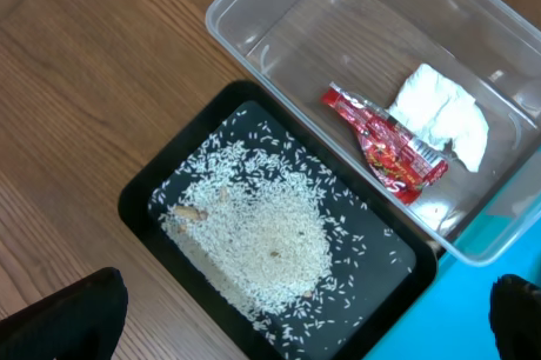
1. Distance of the crumpled white napkin at <441, 117> from the lens? Answer in a sentence.
The image puts the crumpled white napkin at <441, 117> at a depth of 368 millimeters.
2. Distance of the red wrapper at <386, 145> from the lens? Answer in a sentence.
The image puts the red wrapper at <386, 145> at a depth of 368 millimeters.
3. Distance of the black tray at <144, 197> from the lens? Answer in a sentence.
The image puts the black tray at <144, 197> at a depth of 408 millimeters.
4. Which way is the black tray at <144, 197> from the gripper, left or right? Answer in a sentence.
Relative to the end effector, the black tray at <144, 197> falls on the left.
5. To grab the red wrapper at <386, 145>, do I steer left or right? Answer in a sentence.
With respect to the fingers, the red wrapper at <386, 145> is located on the right.
6. How big is the sideways gap from the hand to the crumpled white napkin at <441, 117>, and which way? Answer in a sentence.
In the left-right direction, the crumpled white napkin at <441, 117> is displaced from the claw by 126 millimeters to the right.
